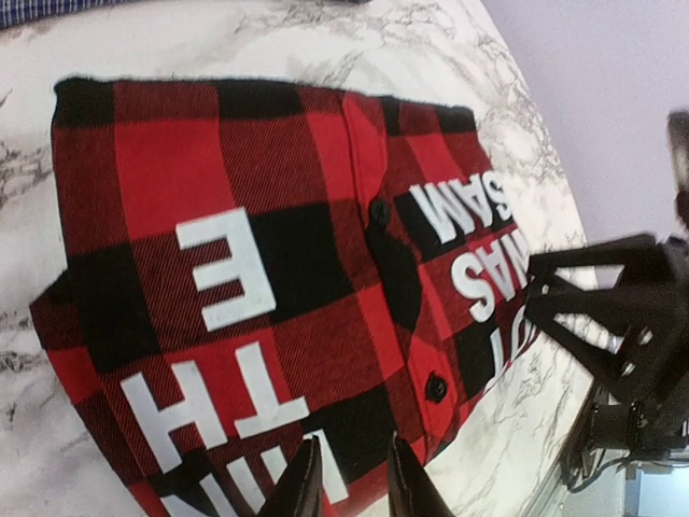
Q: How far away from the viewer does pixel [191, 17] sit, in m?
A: about 0.164 m
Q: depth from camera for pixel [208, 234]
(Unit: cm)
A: about 11.6 cm
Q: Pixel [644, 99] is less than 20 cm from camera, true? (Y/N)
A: N
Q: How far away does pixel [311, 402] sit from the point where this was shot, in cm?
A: about 12.9 cm
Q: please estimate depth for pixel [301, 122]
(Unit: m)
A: about 0.139 m
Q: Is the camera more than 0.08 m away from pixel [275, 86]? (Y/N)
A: Y
